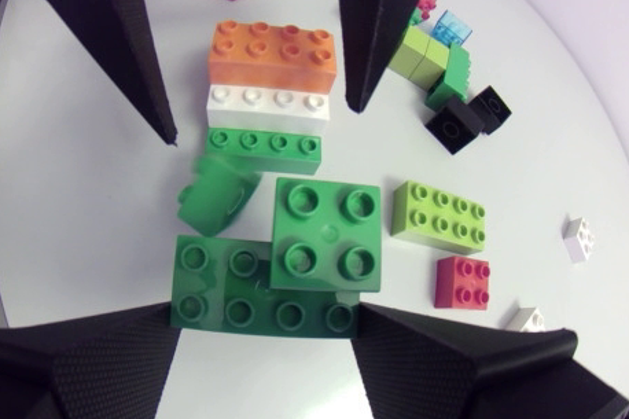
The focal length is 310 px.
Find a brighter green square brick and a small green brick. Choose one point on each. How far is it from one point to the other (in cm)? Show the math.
Brighter green square brick: pixel (326, 236), depth ≈ 9.4 cm
Small green brick: pixel (213, 195), depth ≈ 12.8 cm
Difference in the image plane ≈ 4.3 cm
Depth difference = 12.8 − 9.4 = 3.4 cm
Distance = √(difference in the image plane² + depth difference²) = √(4.3² + 3.4²) = 5.5 cm
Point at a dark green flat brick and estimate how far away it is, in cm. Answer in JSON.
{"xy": [241, 298], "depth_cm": 10.6}
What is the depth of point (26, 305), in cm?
14.8
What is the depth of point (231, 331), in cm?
10.8
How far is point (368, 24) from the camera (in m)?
0.08
